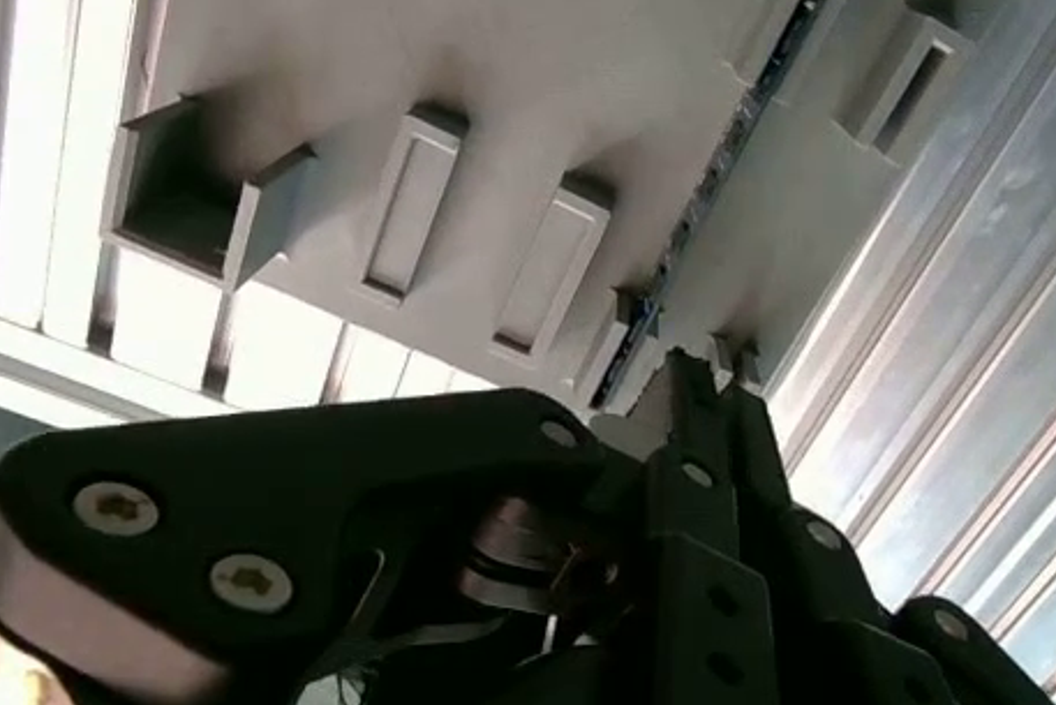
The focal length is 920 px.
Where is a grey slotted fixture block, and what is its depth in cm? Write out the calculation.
Position in the image: (430, 139)
Edge pixels: (377, 294), (438, 112)
Size in pixels = √((438 - 377)² + (294 - 112)²) = 192 px
Real size ≈ 5.8 cm
Distance from the camera = focal length × real size / size in pixels = 920 × 5.8 / 192 = 27.8 cm
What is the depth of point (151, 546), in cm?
7.4
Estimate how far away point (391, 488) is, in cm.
9.5
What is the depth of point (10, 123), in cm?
27.3
